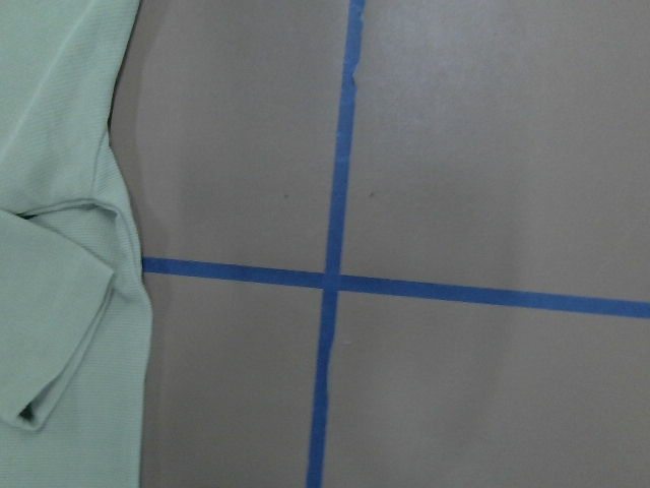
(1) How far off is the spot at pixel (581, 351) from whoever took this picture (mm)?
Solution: 286 mm
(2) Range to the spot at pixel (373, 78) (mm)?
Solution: 303 mm
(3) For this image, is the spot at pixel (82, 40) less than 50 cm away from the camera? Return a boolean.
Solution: true
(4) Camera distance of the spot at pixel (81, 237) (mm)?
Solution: 303 mm
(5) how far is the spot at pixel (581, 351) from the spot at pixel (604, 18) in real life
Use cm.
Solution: 21.0 cm
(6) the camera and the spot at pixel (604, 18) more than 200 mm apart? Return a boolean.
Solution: true
